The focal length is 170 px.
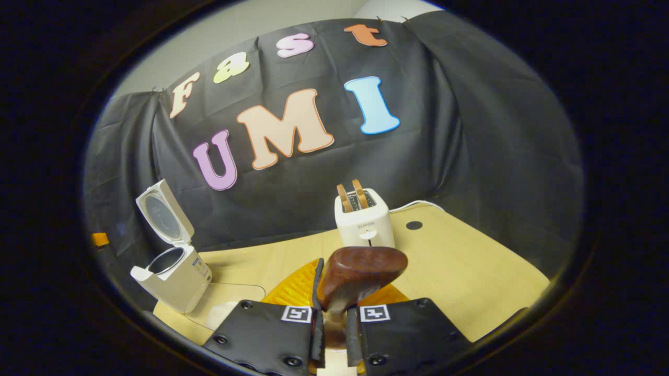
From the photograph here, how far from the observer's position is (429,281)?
265 mm

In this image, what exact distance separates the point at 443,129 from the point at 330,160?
0.54m

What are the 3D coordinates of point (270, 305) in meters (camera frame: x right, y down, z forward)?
(-0.033, 0.067, 0.065)

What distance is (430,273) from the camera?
0.29 metres

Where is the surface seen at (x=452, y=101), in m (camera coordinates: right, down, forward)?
(0.585, -0.512, 0.540)

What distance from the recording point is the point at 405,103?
1.882 feet

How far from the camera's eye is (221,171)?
678 millimetres

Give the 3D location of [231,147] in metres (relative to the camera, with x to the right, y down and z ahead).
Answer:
(-0.465, -0.237, 0.633)

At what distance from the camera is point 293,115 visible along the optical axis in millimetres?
614

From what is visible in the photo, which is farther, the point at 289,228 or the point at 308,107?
the point at 289,228

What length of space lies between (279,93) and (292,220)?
0.66 meters

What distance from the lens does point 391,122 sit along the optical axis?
1.970ft

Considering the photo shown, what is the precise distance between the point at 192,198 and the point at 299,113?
759mm

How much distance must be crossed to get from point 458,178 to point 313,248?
28.41 inches

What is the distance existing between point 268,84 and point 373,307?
2.812 feet

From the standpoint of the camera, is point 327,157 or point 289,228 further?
point 289,228

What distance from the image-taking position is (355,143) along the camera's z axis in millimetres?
641

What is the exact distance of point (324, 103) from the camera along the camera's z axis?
23.75 inches

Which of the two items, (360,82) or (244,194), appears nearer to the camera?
(360,82)

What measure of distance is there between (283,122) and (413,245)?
27.23 inches

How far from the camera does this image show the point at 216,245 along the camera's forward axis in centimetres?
76.0
